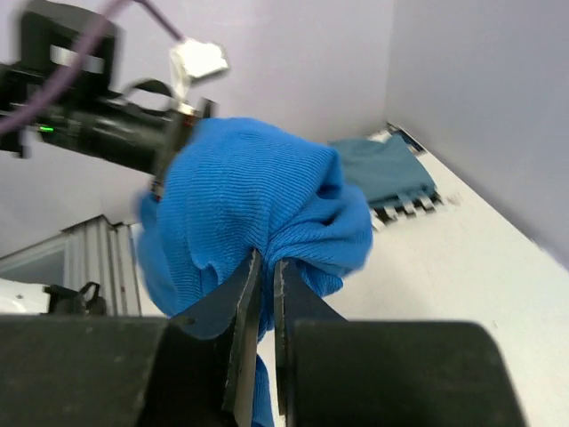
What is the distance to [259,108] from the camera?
0.771m

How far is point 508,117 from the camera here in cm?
59.3

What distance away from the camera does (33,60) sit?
10.54 inches

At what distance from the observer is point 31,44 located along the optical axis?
10.34 inches

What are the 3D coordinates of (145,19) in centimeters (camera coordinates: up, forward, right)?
(33.2, 57.3, -23.2)

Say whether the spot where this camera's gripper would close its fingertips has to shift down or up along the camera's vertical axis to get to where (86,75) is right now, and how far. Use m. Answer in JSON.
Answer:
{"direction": "up", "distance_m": 0.133}

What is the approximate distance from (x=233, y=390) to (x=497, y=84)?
2.275 ft

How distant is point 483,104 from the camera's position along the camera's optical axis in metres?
0.631

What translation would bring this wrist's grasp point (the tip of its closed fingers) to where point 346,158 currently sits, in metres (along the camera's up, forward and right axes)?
(0.143, 0.585, 0.136)

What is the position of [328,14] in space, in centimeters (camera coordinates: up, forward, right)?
(40.6, 68.7, 8.7)

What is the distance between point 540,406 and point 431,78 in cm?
60.4

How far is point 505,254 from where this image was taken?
619mm

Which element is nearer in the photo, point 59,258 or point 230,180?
point 230,180

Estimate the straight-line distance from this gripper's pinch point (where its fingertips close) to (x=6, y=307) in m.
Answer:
0.466

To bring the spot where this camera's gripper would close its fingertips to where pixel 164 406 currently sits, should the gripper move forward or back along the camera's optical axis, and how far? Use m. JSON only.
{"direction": "back", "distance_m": 0.116}

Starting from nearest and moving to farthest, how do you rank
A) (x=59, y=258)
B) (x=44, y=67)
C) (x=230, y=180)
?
1. (x=230, y=180)
2. (x=44, y=67)
3. (x=59, y=258)

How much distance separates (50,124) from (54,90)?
0.111ft

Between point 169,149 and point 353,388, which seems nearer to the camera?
point 353,388

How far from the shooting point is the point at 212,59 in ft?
1.085

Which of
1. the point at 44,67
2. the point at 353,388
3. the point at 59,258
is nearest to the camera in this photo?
the point at 353,388

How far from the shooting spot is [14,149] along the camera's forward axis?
28.9 cm

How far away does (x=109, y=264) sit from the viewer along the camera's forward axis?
72.2 centimetres

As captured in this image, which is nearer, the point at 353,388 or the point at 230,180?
the point at 353,388

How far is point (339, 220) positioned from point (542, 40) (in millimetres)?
554

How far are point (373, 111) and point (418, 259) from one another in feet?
1.454

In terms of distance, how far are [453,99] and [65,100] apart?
2.205ft

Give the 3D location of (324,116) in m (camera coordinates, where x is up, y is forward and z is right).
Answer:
(0.252, 0.853, 0.098)
